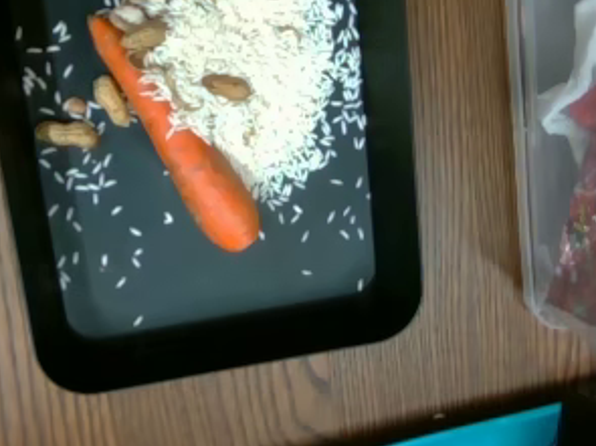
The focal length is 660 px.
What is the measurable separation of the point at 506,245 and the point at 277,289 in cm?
13.3

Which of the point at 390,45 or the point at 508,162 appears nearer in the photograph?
the point at 390,45

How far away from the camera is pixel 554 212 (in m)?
0.361

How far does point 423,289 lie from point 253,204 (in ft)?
0.375

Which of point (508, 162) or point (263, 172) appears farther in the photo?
point (508, 162)

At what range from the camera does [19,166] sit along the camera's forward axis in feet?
0.988

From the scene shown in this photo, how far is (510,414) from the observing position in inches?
15.94

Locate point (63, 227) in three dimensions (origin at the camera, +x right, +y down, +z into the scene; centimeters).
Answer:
(-11.5, 0.2, 31.6)

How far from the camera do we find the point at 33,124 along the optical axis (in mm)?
300

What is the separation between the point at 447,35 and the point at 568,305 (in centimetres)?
15.8

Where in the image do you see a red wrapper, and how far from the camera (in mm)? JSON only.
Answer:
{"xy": [592, 216], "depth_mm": 334}

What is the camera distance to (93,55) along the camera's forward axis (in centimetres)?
29.7

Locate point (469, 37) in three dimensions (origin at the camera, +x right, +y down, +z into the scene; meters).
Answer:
(0.089, -0.098, 0.344)

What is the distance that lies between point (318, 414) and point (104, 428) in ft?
0.387

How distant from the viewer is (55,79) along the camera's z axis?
29.8cm

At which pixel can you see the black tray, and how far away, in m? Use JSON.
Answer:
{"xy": [205, 315], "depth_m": 0.347}

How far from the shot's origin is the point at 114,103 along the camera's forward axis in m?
0.301

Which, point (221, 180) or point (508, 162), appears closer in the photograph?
point (221, 180)

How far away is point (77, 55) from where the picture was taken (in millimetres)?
296
